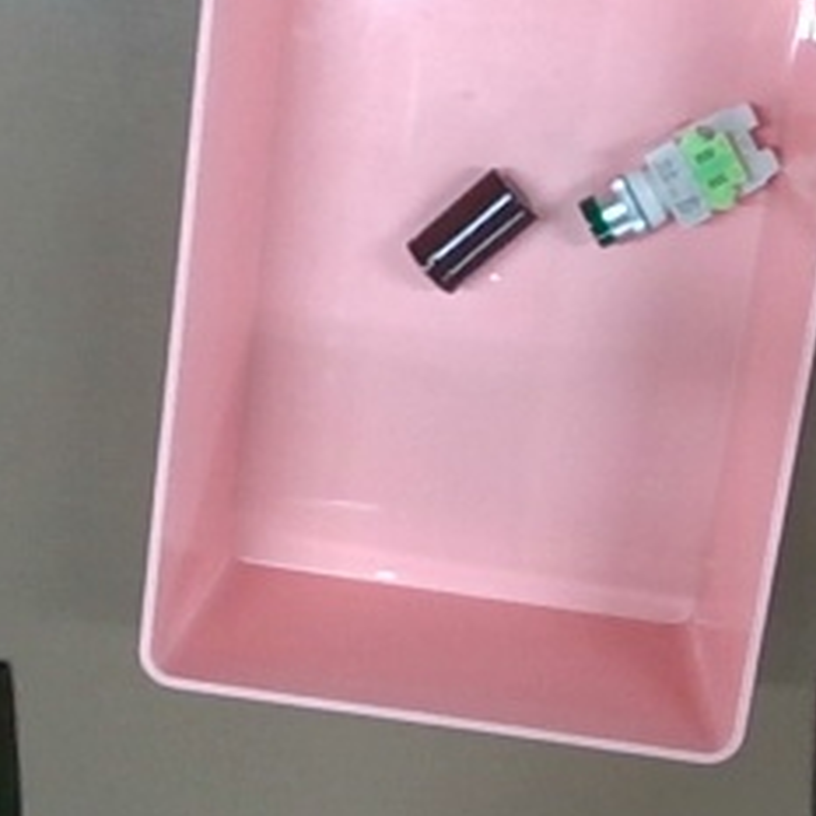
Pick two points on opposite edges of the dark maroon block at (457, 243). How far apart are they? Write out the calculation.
Physical size ~ 5.4 cm
Edge pixels: (424, 273), (518, 189)
Size in the image = sqrt((518 - 424)**2 + (273 - 189)**2) = 126 px
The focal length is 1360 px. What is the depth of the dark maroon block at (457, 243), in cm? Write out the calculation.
Depth = focal length * physical size / size in the image = 1360 * 5.4 / 126 = 58.3 cm
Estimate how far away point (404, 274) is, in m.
0.608
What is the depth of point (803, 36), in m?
0.573
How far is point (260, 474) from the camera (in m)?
0.625
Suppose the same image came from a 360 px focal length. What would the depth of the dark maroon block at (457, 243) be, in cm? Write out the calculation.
Depth = focal length * physical size / size in the image = 360 * 5.4 / 126 = 15.4 cm
